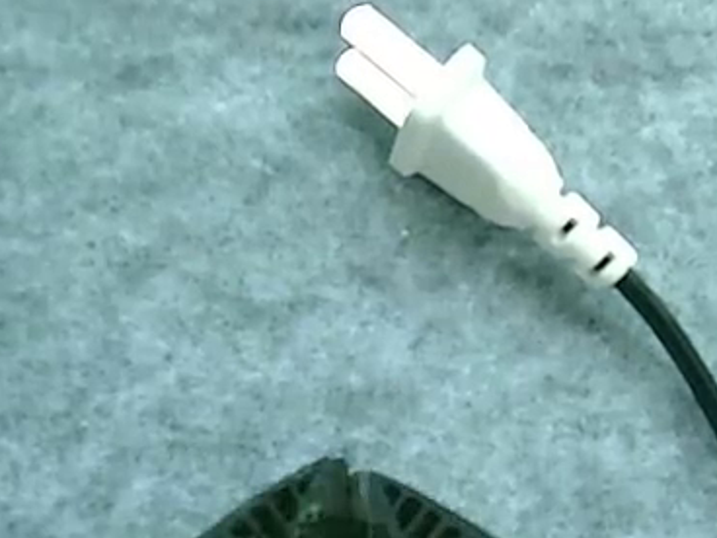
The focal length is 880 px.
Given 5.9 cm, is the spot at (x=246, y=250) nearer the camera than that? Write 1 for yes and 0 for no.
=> 0
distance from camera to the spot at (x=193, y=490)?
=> 12.9 cm
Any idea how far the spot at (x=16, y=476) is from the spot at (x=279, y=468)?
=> 3.7 cm
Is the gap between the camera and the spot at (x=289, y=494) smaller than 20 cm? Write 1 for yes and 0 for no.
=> 1
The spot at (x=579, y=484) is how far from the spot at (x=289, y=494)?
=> 4.6 cm
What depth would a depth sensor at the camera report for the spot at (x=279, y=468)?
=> 12.9 cm
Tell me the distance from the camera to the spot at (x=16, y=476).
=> 12.9 cm
